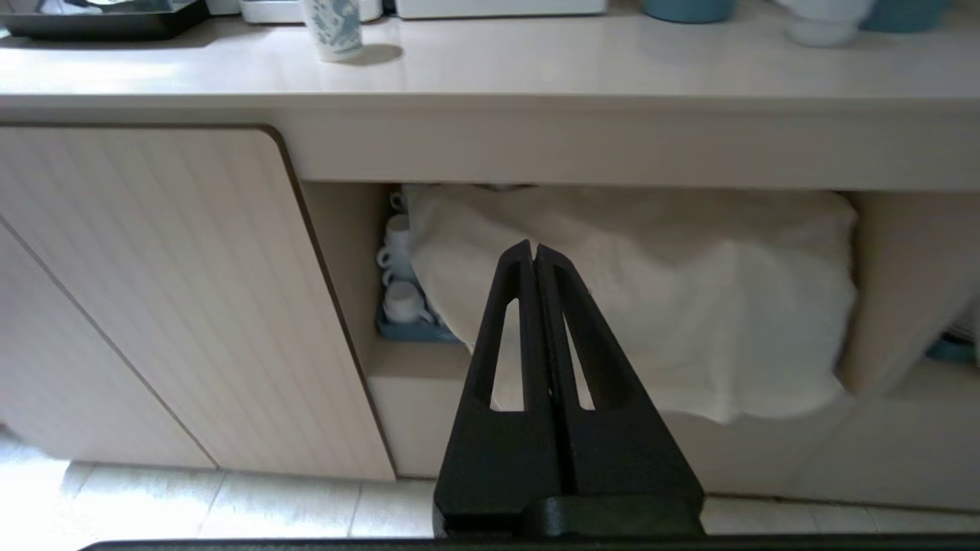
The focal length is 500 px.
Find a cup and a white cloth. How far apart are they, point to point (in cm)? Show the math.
Cup: at (403, 297), depth ≈ 85.1 cm
White cloth: at (713, 266), depth ≈ 73.6 cm
Offset across the image ≈ 48.2 cm
Depth offset = 85.1 - 73.6 = 11.5 cm
Straight-line distance = √(offset across the image² + depth offset²) = √(48.2² + 11.5²) = 49.6 cm
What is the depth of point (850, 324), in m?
0.792
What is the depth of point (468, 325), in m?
0.799
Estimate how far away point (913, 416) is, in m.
0.801
